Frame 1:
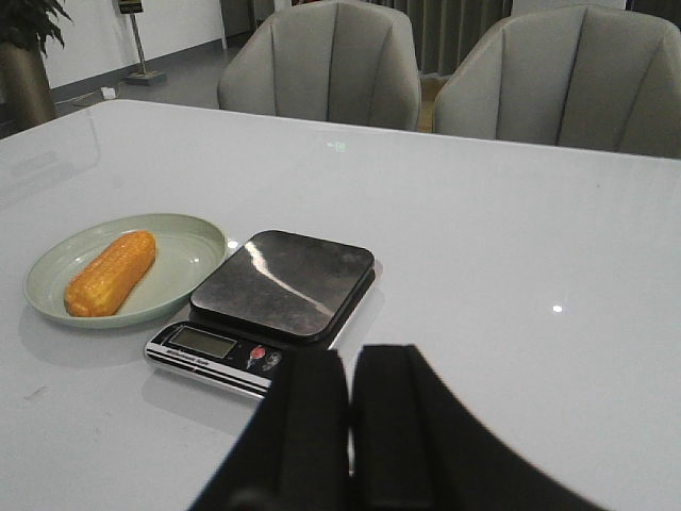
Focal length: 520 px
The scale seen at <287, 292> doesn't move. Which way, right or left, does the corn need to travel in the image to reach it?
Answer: right
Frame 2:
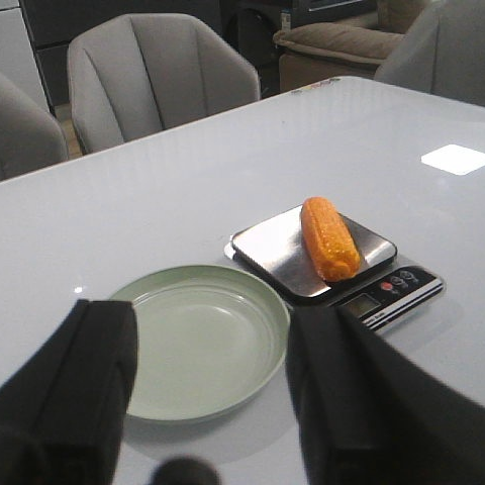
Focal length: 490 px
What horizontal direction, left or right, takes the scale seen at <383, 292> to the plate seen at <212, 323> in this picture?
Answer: left
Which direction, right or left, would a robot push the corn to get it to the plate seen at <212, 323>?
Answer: left
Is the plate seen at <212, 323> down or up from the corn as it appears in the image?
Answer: down
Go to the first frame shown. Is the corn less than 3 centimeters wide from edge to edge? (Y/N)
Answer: N
